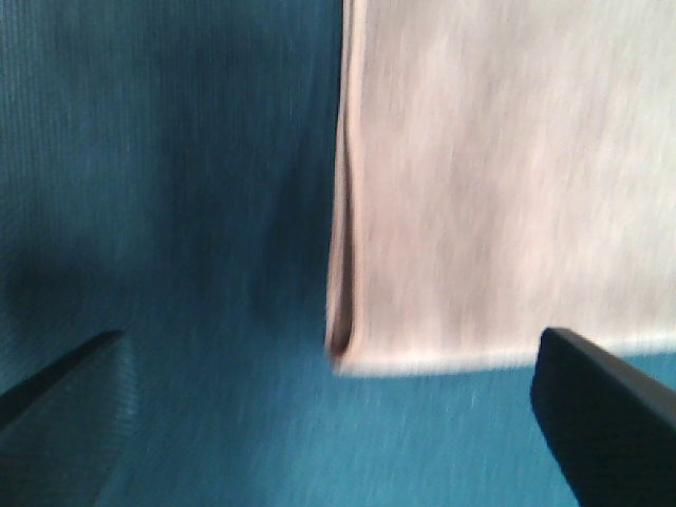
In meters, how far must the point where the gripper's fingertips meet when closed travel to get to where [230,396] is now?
0.051

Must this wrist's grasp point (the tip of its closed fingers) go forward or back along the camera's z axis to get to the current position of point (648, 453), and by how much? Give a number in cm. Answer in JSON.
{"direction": "back", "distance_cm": 3.8}

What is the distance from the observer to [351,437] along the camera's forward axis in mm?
171

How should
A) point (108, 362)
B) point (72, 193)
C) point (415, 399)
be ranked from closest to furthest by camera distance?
point (108, 362) → point (72, 193) → point (415, 399)

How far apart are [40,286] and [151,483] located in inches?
2.56

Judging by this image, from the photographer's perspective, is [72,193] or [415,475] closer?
[72,193]

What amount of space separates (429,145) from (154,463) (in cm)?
12.5

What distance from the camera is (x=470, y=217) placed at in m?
0.171

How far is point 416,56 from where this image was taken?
0.158m

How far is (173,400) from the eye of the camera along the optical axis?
15.1 centimetres

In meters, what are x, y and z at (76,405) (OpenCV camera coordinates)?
(-0.046, 0.031, 0.094)

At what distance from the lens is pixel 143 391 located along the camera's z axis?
14.8 cm

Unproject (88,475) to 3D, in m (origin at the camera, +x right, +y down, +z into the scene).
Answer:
(-0.046, 0.046, 0.099)

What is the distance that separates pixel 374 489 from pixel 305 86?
133 mm

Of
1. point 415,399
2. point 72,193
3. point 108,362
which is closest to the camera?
point 108,362

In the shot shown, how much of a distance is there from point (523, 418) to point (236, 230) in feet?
0.414

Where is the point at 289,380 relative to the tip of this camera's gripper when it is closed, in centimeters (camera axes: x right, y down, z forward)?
(-1.4, 1.5, 4.1)

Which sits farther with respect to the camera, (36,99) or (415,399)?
(415,399)

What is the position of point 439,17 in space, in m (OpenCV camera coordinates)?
(0.031, -0.064, 0.158)

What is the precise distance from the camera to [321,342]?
164 millimetres

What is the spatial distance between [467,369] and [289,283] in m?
0.071

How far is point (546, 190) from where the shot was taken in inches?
6.89

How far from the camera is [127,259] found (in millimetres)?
142

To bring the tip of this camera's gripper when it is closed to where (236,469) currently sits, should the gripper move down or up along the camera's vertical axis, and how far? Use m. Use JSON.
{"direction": "down", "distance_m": 0.041}

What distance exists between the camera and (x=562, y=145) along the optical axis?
0.174m

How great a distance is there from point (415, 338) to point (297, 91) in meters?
0.087

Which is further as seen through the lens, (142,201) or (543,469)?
(543,469)
